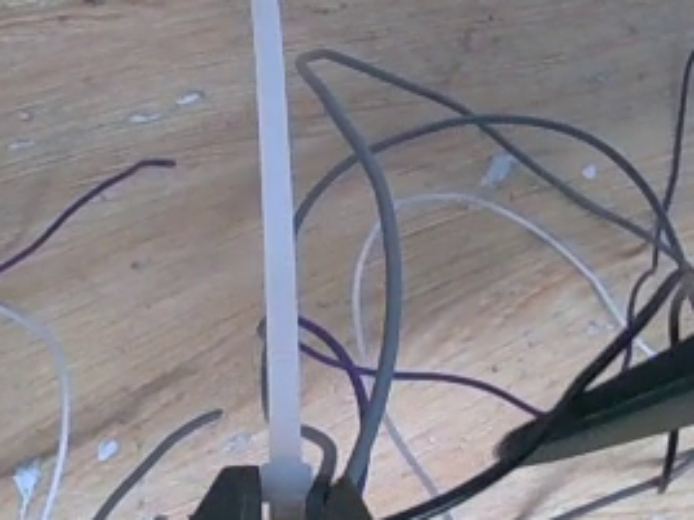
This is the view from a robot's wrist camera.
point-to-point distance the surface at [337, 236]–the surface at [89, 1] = 0.10 metres
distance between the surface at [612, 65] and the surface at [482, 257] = 0.09 metres
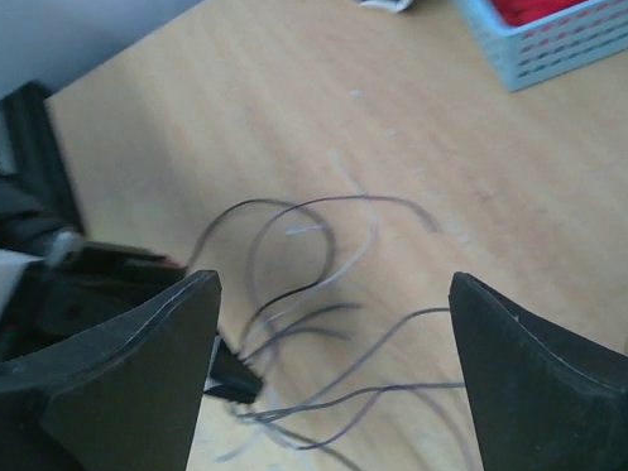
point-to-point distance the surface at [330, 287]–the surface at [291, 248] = 0.06 metres
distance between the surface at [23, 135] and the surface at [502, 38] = 0.58 metres
